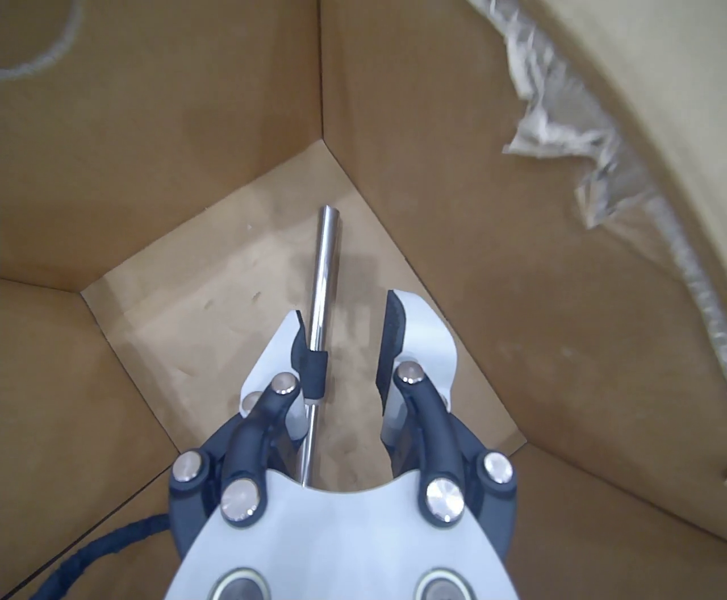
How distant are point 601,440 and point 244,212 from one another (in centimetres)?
26.0

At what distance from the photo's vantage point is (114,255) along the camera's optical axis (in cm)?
18.6

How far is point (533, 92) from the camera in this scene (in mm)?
68

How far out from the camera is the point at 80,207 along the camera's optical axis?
135 mm

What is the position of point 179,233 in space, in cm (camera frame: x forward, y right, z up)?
(20.1, -13.1, 5.1)

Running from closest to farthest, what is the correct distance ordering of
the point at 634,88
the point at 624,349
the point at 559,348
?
the point at 634,88
the point at 624,349
the point at 559,348

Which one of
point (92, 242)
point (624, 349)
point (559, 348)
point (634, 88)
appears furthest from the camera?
point (92, 242)

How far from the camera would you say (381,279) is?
209 millimetres

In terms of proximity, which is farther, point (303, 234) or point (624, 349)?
point (303, 234)

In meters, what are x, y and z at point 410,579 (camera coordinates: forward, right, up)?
(0.046, 0.010, -0.048)

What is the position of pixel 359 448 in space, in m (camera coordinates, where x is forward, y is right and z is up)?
(0.197, 0.003, -0.105)

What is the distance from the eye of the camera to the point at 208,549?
0.162 ft

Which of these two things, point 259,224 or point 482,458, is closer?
point 482,458

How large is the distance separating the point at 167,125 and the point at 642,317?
20.8cm

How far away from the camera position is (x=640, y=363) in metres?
0.089

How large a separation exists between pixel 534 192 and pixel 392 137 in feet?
0.253

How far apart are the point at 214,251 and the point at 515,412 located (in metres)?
0.251

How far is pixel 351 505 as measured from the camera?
2.22 inches

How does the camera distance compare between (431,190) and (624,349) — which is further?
(431,190)

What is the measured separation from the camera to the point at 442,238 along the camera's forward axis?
0.500 feet

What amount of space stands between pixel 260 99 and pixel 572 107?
0.484ft

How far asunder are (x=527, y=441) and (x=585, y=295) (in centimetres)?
16.3

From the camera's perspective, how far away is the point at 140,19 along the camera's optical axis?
0.084 metres
